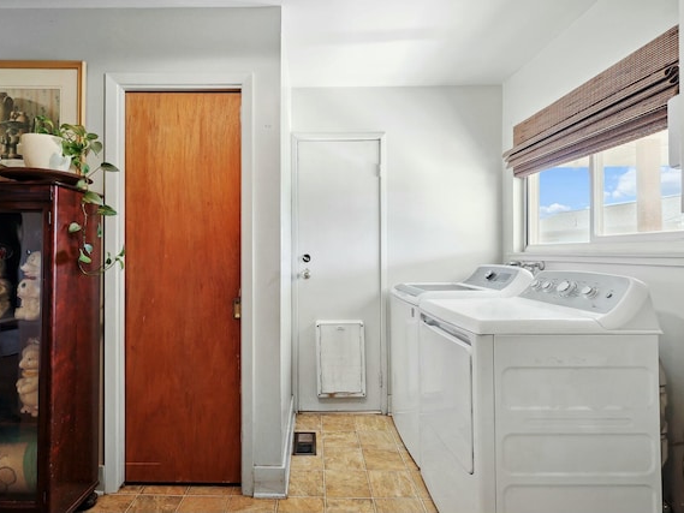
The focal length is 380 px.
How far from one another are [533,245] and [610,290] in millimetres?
1286

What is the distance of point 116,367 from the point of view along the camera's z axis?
5.92 ft

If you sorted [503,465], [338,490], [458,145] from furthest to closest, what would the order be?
[458,145], [338,490], [503,465]

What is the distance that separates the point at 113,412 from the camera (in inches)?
70.8

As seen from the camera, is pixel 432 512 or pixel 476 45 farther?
pixel 476 45

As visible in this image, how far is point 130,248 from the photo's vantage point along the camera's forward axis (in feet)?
6.07

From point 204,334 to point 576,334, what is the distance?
1599 mm

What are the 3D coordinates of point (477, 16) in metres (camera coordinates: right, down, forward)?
(0.73, -1.30, 2.07)

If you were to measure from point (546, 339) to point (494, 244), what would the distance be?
1.67 m

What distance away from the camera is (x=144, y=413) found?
6.07 ft

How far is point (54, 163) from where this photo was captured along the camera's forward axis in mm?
1593

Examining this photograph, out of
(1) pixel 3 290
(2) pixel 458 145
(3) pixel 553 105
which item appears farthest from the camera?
(2) pixel 458 145

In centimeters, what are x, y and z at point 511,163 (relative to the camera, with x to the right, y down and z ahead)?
(117, -64, 266)

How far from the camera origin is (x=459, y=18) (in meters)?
2.09

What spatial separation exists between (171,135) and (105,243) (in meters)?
0.63

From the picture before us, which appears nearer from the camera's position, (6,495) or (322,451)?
(6,495)

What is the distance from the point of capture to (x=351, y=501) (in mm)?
1798

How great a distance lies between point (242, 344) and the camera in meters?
1.83

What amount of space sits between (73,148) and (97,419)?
1276 mm

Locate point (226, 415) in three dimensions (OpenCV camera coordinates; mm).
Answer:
(-580, 795, 1871)

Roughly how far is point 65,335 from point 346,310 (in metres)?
1.76

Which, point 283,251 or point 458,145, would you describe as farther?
point 458,145

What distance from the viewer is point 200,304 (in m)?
1.87
